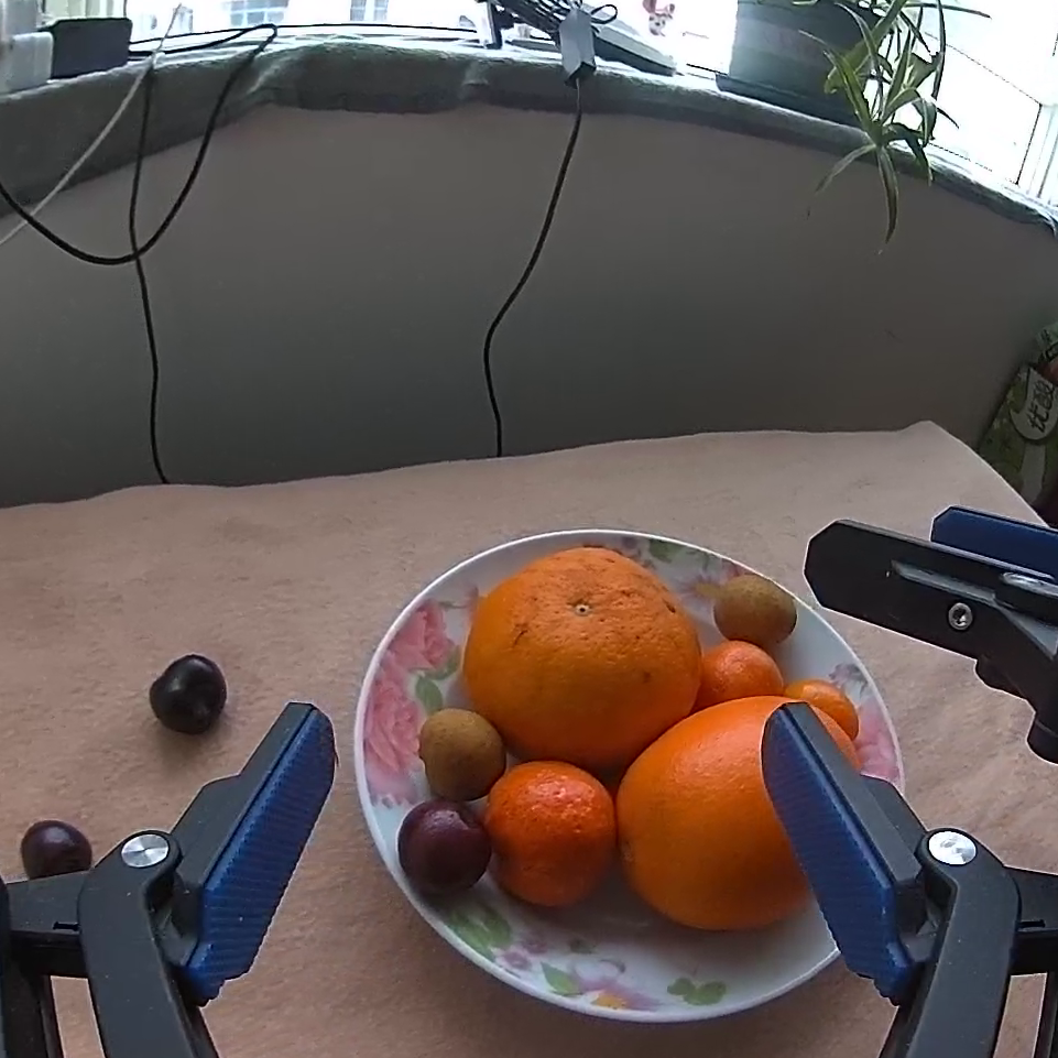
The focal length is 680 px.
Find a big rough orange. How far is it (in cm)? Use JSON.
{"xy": [582, 656], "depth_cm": 18.3}
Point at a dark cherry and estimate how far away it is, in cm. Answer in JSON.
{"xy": [191, 691], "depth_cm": 19.7}
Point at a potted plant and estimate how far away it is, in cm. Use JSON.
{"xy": [846, 35], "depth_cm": 35.2}
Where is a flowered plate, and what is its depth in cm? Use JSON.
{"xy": [607, 955], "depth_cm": 15.5}
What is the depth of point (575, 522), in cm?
31.8
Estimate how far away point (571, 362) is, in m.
0.486
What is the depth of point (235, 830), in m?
0.076
